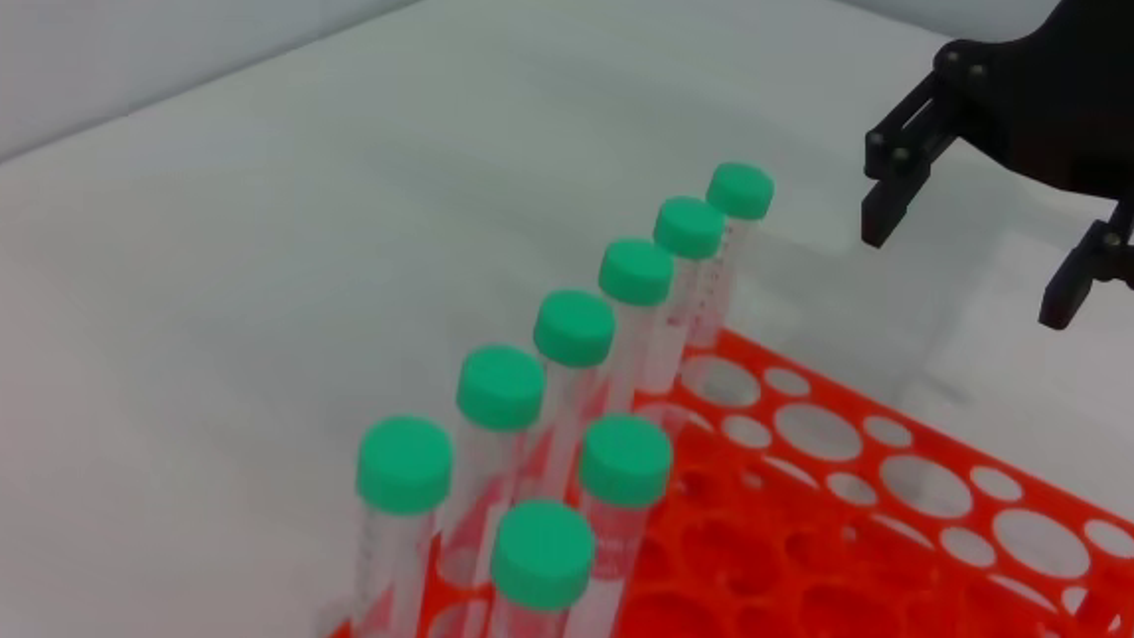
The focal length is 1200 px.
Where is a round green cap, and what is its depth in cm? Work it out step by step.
Location: (544, 546)
Opposite edges: (530, 609), (555, 503)
Size in the image = sqrt((555 - 530)^2 + (609 - 503)^2) = 109 px
True size: about 2.2 cm
Depth = focal length * true size / size in the image = 1200 * 2.2 / 109 = 24.2 cm
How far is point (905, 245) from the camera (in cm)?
62.6
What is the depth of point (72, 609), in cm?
35.6
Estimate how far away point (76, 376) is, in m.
0.441
